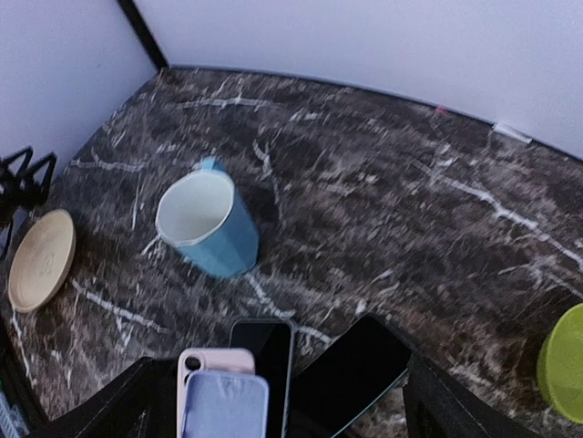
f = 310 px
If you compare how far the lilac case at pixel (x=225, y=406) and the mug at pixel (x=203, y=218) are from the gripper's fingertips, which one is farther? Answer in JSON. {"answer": "mug"}
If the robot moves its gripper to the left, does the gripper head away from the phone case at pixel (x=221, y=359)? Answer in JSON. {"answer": false}
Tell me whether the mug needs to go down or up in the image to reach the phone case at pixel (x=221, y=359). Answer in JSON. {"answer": "down"}
